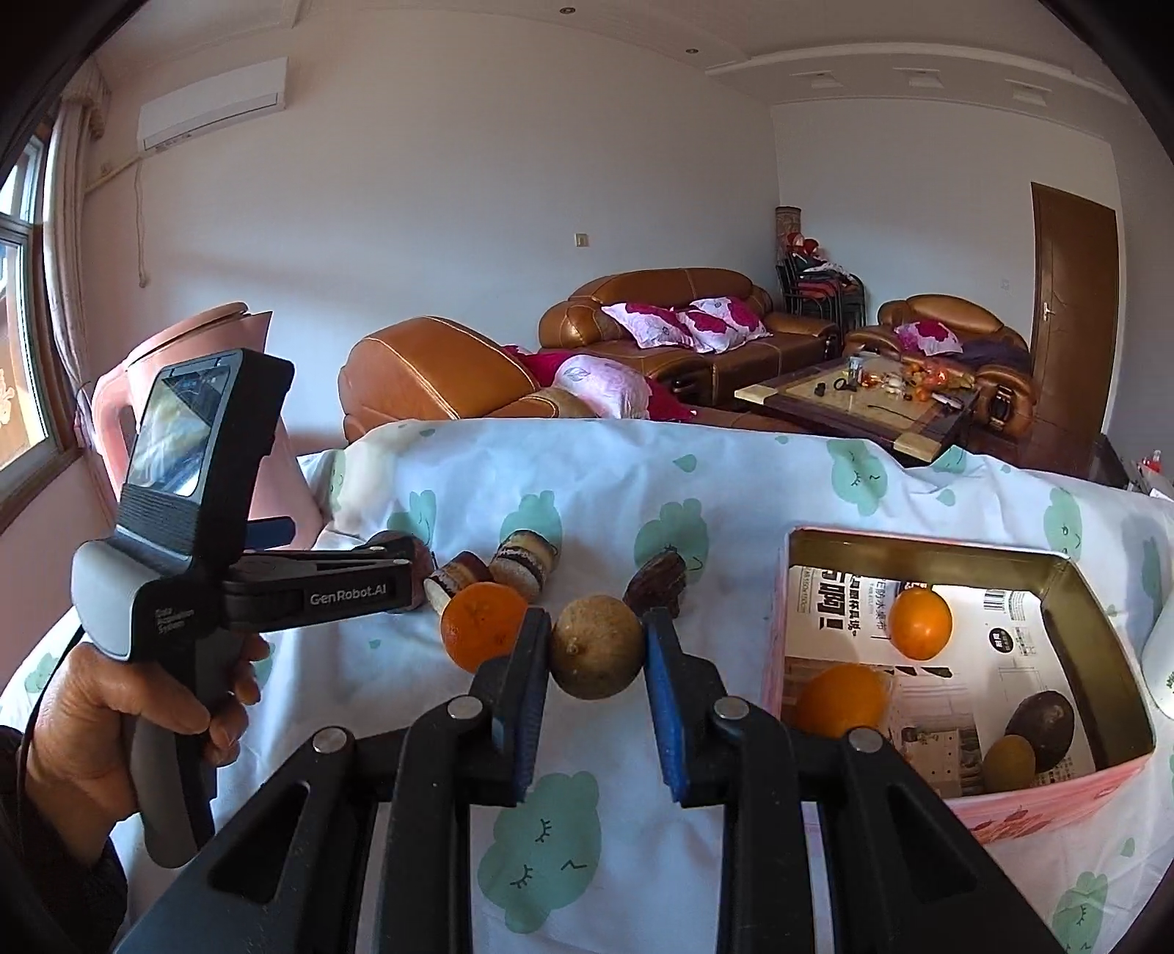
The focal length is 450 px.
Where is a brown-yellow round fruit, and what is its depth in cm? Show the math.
Location: (596, 643)
Edges: (549, 647), (645, 647)
Span in pixels = 645 - 549 = 96 px
True span ≈ 2.4 cm
Distance from the camera = focal length · true span / span in pixels = 450 · 2.4 / 96 = 11.2 cm
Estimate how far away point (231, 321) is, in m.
0.23
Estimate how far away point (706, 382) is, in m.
2.17
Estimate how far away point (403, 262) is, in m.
1.94
